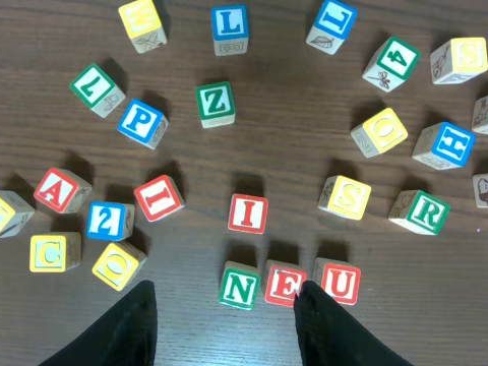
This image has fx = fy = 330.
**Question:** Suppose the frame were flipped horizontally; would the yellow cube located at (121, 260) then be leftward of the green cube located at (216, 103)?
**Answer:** no

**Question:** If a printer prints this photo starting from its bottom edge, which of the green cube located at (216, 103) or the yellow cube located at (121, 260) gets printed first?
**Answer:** the yellow cube

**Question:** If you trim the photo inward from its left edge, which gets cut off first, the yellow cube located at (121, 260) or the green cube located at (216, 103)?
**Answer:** the yellow cube

